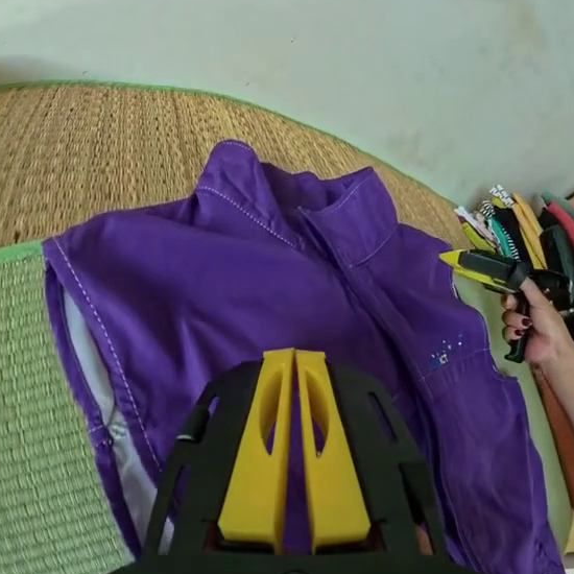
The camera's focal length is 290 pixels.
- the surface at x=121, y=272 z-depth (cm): 20.9
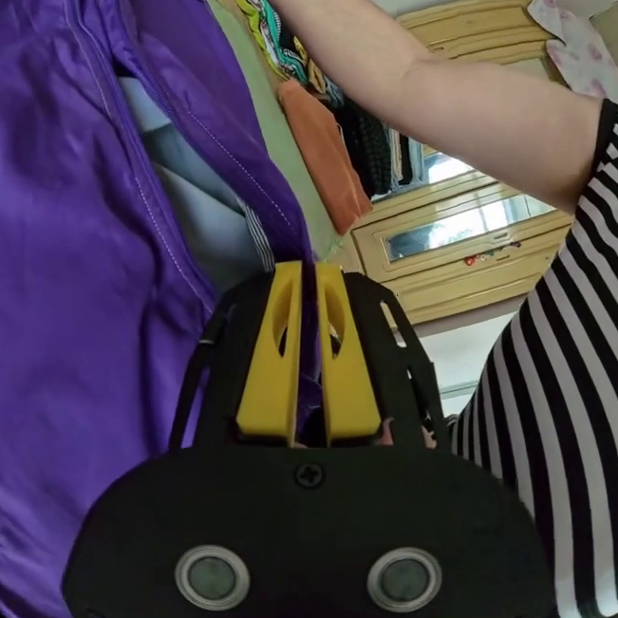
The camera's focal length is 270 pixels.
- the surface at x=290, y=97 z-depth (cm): 55.9
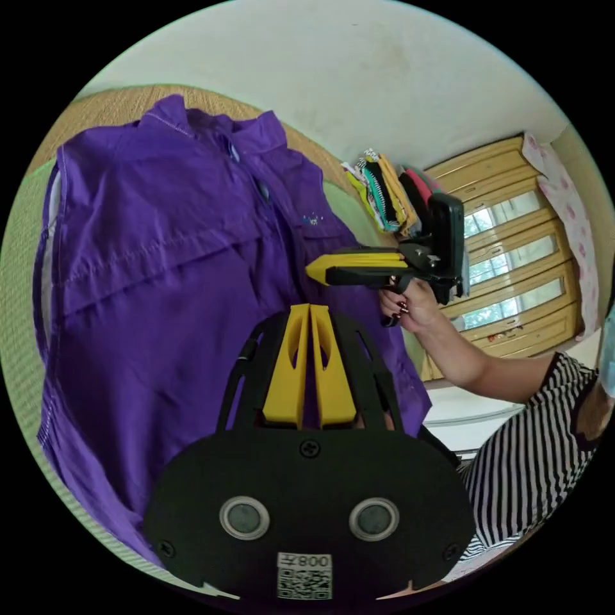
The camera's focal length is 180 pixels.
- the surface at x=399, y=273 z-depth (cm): 17.3
